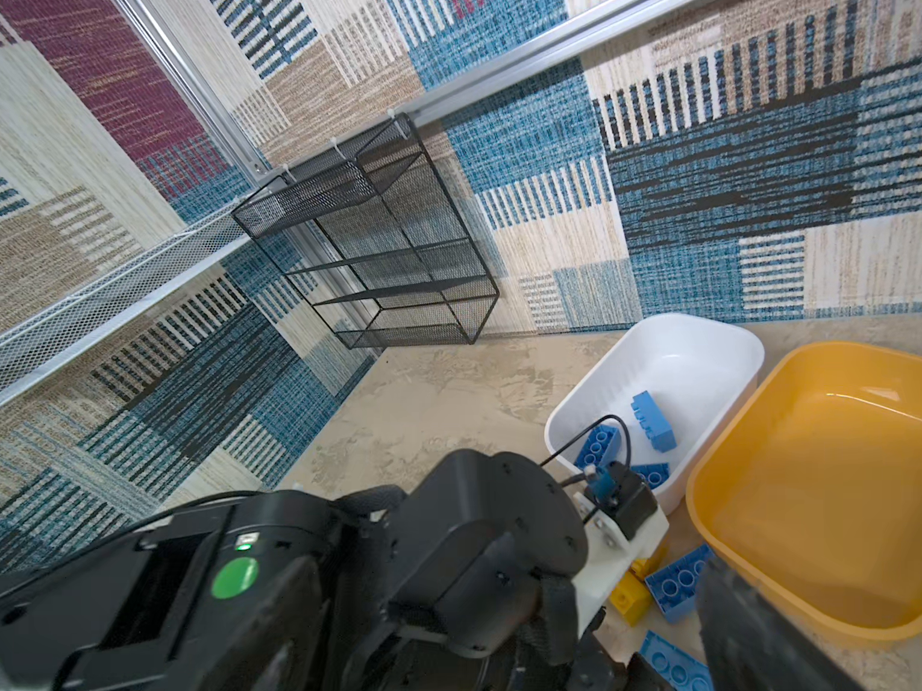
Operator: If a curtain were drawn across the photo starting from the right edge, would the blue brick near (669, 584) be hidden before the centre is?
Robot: yes
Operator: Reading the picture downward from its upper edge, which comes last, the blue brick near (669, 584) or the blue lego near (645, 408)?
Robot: the blue brick
